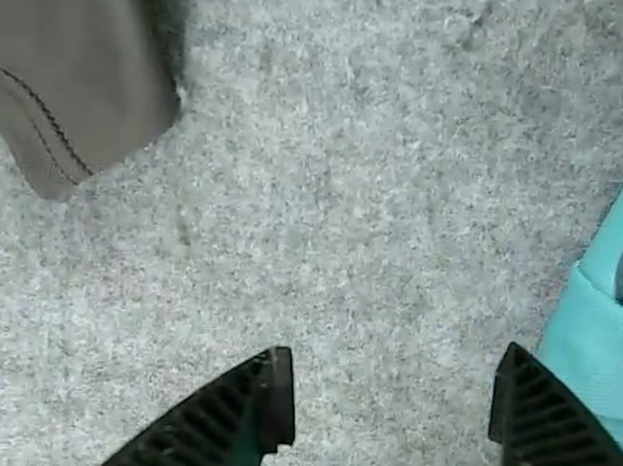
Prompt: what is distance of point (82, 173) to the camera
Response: around 21.4 centimeters

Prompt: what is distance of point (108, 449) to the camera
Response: around 24.9 centimeters

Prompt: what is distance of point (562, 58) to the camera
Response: around 20.9 centimeters

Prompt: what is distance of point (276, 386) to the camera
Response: around 11.8 centimeters

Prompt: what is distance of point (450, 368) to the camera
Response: around 23.8 centimeters

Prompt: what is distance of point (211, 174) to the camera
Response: around 21.9 centimeters

